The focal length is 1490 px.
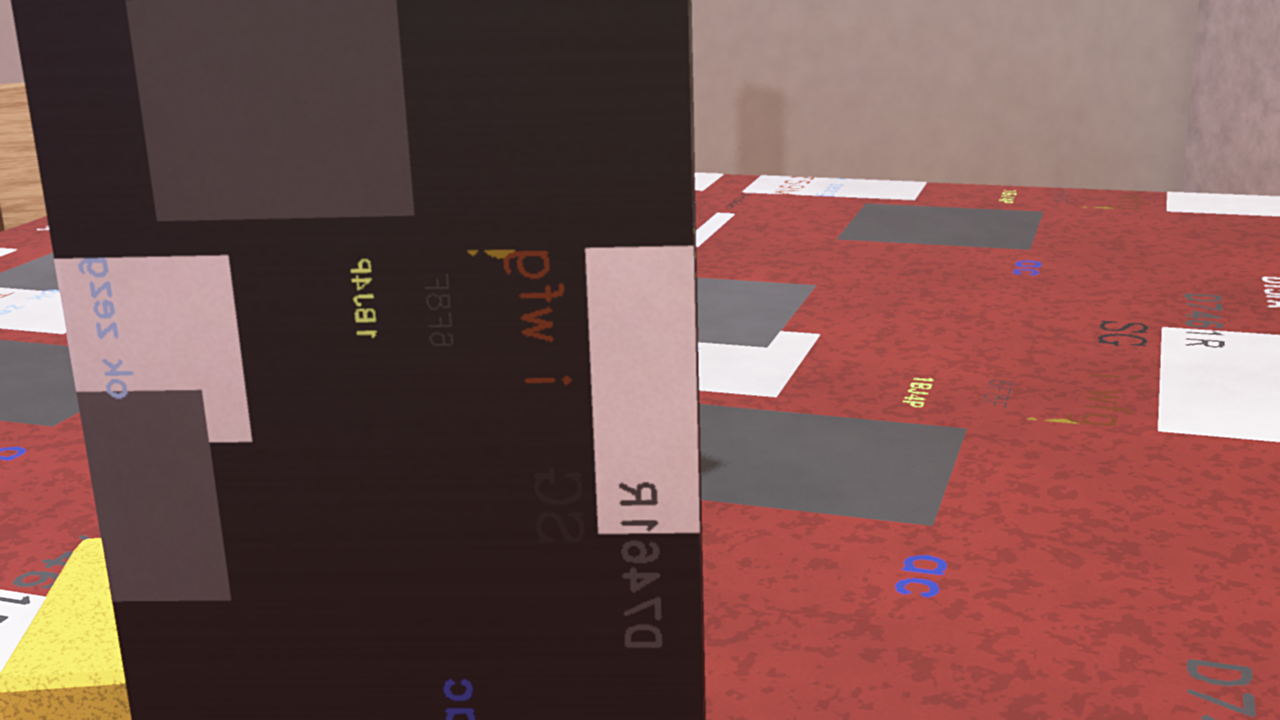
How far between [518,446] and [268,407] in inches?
1.36

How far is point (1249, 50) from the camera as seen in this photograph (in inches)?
155.55

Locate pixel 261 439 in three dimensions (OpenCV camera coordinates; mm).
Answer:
(-52, 11, 206)

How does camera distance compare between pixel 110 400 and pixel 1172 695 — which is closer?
pixel 110 400

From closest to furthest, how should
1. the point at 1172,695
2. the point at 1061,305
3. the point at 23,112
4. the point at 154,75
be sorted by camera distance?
the point at 154,75, the point at 1172,695, the point at 1061,305, the point at 23,112

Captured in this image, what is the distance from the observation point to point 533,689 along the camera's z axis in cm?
21.7

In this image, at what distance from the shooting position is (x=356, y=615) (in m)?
0.214

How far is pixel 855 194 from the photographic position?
2.586 feet

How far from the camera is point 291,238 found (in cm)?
19.6

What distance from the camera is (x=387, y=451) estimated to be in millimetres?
205

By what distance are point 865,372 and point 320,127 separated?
0.361 meters

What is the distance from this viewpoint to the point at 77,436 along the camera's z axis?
0.496 meters

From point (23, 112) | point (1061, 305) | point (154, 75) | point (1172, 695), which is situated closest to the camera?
point (154, 75)

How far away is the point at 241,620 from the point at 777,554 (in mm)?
206

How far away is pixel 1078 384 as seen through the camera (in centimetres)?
51.1

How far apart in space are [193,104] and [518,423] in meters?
0.059

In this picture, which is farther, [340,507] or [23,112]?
[23,112]

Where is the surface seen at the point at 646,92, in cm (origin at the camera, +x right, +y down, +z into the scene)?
(0.1, -3.4, 18.8)

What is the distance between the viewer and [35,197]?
6.077 feet

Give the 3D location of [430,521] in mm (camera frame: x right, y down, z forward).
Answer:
(-29, 23, 209)

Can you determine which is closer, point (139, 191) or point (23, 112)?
point (139, 191)

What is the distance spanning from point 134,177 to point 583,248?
0.059 metres
